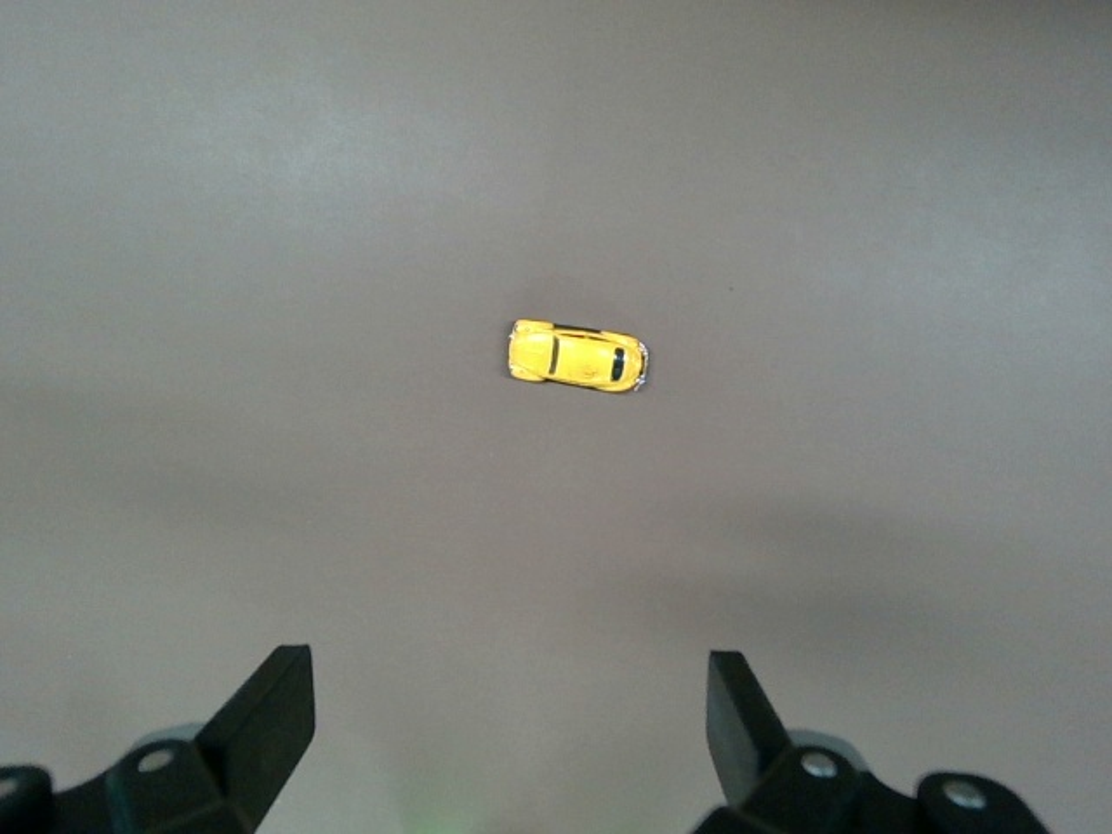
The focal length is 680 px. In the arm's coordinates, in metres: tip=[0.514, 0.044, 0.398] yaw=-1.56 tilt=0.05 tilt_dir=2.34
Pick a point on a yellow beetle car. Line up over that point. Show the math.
Yellow beetle car: at (584, 357)
Spot straight below the gripper: (561, 417)
Error right in the picture: about 0.020 m
Error up in the picture: about 0.053 m
Picture right, in the arm's axes = (cos(yaw), sin(yaw)) = (cos(-1.56), sin(-1.56)) = (0.011, -1.000)
Picture up, in the arm's axes = (-sin(yaw), cos(yaw)) = (1.000, 0.011)
Move = error right * picture right + error up * picture up = 0.020 * (0.011, -1.000) + 0.053 * (1.000, 0.011) = (0.053, -0.019) m
New position = tip + move = (0.514, 0.044) + (0.053, -0.019) = (0.567, 0.025) m
Length of the move = sqrt(0.053^2 + (-0.019)^2) = 0.056 m
Lined up already (within 0.02 m)? 0.056 >= 0.02, so no
